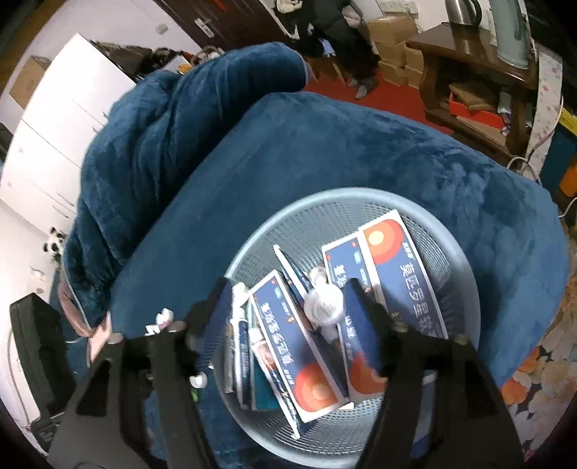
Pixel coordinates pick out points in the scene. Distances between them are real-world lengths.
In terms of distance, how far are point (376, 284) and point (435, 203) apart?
0.136 metres

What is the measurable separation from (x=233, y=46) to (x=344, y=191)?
156.6 cm

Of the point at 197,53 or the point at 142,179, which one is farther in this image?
the point at 197,53

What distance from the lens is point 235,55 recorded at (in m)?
0.493

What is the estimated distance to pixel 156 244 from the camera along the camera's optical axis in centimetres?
54.1

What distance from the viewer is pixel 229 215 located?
40.0 centimetres

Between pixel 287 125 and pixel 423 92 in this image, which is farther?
pixel 423 92

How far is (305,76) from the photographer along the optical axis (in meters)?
0.574

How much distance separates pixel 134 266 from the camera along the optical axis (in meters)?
0.590

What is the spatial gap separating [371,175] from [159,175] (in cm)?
54.1

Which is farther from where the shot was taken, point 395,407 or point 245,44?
point 245,44

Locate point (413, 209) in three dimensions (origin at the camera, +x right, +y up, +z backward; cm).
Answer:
(9.4, 1.7, -14.2)

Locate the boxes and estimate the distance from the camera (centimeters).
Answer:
(400, 267), 12.6 centimeters

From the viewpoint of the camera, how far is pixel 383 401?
4.4 centimetres

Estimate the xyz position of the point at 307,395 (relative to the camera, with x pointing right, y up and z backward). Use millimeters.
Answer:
(15, -105, -115)

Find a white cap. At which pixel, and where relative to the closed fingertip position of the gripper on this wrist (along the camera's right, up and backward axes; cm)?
[323, 301], offset (2.5, -0.9, -1.2)

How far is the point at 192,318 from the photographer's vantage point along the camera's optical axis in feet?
0.267

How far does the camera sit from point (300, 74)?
0.558 meters

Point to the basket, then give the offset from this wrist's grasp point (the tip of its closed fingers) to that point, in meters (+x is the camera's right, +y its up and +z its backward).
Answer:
(465, 274), offset (0.110, 0.011, 0.028)

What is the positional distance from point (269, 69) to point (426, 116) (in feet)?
2.265
